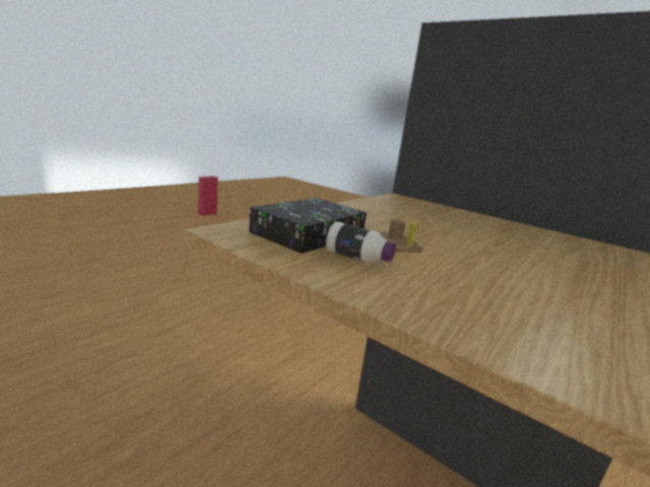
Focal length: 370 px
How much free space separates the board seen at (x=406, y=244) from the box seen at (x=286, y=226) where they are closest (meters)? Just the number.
0.016

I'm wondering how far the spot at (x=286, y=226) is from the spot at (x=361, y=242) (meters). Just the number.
0.124

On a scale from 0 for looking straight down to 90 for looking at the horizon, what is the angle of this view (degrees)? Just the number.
71

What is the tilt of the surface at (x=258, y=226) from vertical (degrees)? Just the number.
0

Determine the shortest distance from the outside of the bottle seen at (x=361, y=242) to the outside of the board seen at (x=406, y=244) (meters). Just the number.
0.051

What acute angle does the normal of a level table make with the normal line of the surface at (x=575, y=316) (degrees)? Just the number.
0

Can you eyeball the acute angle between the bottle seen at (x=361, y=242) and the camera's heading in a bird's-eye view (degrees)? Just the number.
63

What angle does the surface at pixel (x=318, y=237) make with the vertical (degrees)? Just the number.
0

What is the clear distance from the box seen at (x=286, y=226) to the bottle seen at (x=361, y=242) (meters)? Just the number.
0.015

